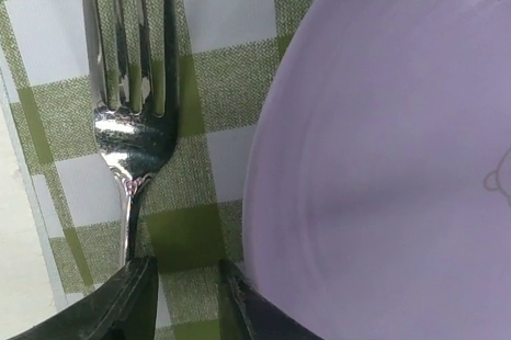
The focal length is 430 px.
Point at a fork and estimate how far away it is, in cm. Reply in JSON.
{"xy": [134, 134], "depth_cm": 13.4}
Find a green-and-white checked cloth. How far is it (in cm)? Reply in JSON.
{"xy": [243, 0], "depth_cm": 11.8}
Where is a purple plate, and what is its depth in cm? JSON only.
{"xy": [395, 207], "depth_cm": 13.9}
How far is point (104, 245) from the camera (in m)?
0.15
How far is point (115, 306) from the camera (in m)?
0.10
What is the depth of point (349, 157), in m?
0.13
